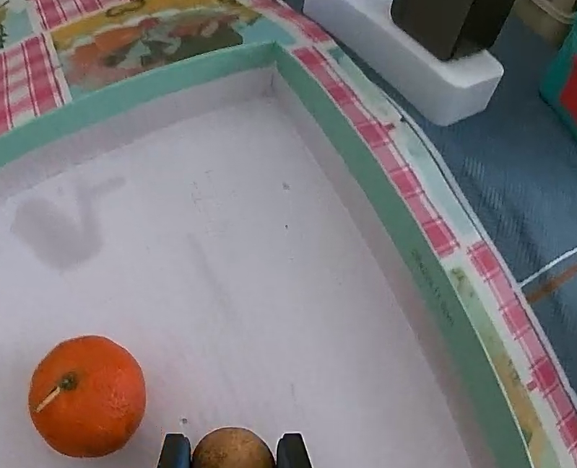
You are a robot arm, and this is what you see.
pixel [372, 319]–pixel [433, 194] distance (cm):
6.6
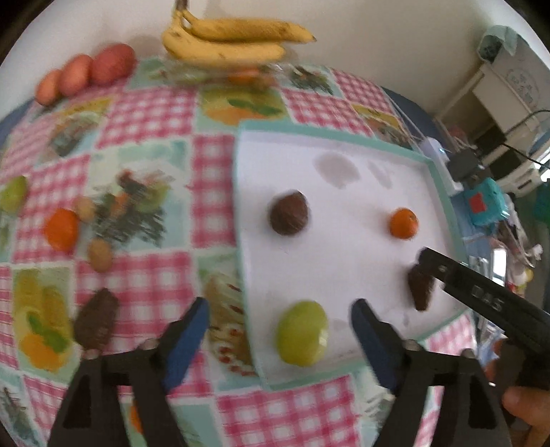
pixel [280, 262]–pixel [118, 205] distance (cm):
16.1
